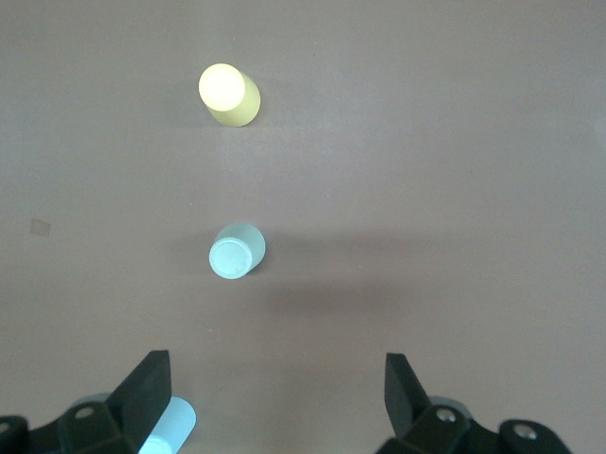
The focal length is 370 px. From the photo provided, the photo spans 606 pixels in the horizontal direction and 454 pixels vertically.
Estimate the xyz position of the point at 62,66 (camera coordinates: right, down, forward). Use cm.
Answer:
(-34.7, -23.2, 52.0)

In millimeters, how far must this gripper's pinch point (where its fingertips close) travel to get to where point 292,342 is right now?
434

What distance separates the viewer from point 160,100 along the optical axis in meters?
0.527

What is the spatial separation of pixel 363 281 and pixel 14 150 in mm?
556

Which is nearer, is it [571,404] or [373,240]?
[373,240]

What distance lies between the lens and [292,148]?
1.756ft

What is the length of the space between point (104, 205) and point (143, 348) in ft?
0.768

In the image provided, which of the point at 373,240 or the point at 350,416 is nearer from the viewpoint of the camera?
the point at 373,240

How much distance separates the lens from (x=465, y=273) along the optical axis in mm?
560

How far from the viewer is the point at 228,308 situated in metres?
0.573

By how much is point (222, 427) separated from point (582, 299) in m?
0.612

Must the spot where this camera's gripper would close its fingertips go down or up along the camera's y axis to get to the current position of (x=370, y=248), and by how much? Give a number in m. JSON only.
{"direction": "up", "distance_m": 0.030}

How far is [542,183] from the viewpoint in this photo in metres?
0.538

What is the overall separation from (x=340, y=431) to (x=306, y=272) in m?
0.279

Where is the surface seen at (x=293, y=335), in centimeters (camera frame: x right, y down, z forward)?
(-2.0, 16.9, 57.9)

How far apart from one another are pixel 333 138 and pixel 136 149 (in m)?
0.290

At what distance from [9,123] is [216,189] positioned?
31.6 centimetres

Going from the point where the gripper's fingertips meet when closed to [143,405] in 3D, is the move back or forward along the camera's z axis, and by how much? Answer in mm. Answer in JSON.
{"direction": "back", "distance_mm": 40}

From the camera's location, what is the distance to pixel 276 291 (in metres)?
0.568

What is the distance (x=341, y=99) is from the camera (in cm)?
52.4

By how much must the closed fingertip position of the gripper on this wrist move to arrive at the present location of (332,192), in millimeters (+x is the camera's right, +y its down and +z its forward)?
(51, -113, 380)

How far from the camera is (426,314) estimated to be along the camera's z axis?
0.571m

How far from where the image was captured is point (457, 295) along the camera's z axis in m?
0.566

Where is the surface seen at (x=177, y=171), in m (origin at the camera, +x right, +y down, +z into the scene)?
(-0.190, -0.084, 0.542)
